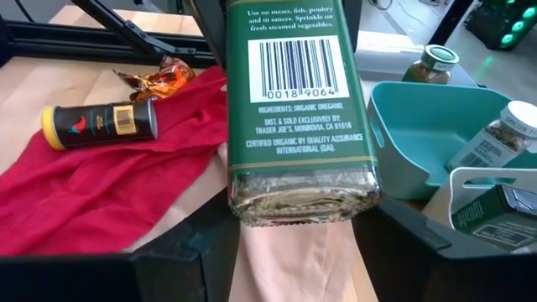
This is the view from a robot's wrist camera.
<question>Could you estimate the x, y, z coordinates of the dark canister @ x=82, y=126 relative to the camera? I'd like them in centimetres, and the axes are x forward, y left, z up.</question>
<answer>(28.7, 19.8, 2.6)</answer>
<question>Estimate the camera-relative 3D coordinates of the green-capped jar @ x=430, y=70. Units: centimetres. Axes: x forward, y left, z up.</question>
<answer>(35.6, -20.9, 10.6)</answer>
